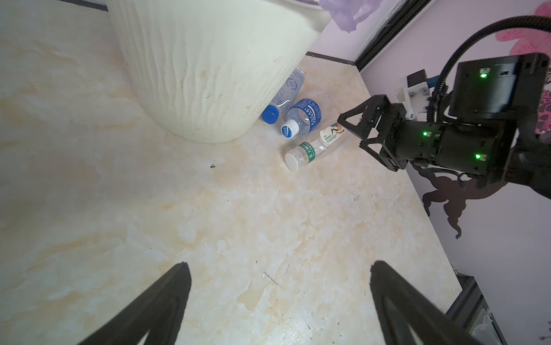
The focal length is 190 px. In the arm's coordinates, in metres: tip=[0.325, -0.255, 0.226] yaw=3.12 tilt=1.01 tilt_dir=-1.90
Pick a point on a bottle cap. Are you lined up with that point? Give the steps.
Bottle cap: at (270, 114)
Where the gripper would land, going straight down: (208, 273)
Error right in the image ≈ 0.071 m
Error up in the image ≈ 0.255 m
Image right, in the arm's axes = (cos(yaw), sin(yaw)) = (cos(3.12), sin(3.12)) = (-1.000, 0.022)
Image up, in the arm's axes = (-sin(yaw), cos(yaw)) = (-0.022, -1.000)
Move = error right · image right + error up · image up = 0.071 · (-1.000, 0.022) + 0.255 · (-0.022, -1.000) = (-0.077, -0.253) m
New position = tip + move = (0.325, -0.255) + (-0.077, -0.253) = (0.248, -0.508) m
Length of the move = √((-0.077)² + (-0.253)²) = 0.264 m
Lined up (within 0.02 m)? 0.264 ≥ 0.02, so no
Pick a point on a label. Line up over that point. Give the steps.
Label: at (331, 133)
Where the gripper would land, going straight down: (208, 273)
Error right in the image ≈ 0.197 m
Error up in the image ≈ 0.236 m
Image right, in the arm's axes = (cos(yaw), sin(yaw)) = (cos(3.12), sin(3.12)) = (-1.000, 0.022)
Image up, in the arm's axes = (-sin(yaw), cos(yaw)) = (-0.022, -1.000)
Move = error right · image right + error up · image up = 0.197 · (-1.000, 0.022) + 0.236 · (-0.022, -1.000) = (-0.202, -0.232) m
New position = tip + move = (0.325, -0.255) + (-0.202, -0.232) = (0.123, -0.487) m
Length of the move = √((-0.202)² + (-0.232)²) = 0.308 m
Lined up before the move (within 0.02 m)? 0.308 ≥ 0.02, so no
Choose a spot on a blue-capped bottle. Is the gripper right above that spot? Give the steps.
Blue-capped bottle: at (305, 113)
Where the gripper would land, going straight down: (208, 273)
Error right in the image ≈ 0.133 m
Error up in the image ≈ 0.261 m
Image right, in the arm's axes = (cos(yaw), sin(yaw)) = (cos(3.12), sin(3.12)) = (-1.000, 0.022)
Image up, in the arm's axes = (-sin(yaw), cos(yaw)) = (-0.022, -1.000)
Move = error right · image right + error up · image up = 0.133 · (-1.000, 0.022) + 0.261 · (-0.022, -1.000) = (-0.139, -0.258) m
New position = tip + move = (0.325, -0.255) + (-0.139, -0.258) = (0.186, -0.513) m
Length of the move = √((-0.139)² + (-0.258)²) = 0.293 m
Lined up (within 0.02 m)? 0.293 ≥ 0.02, so no
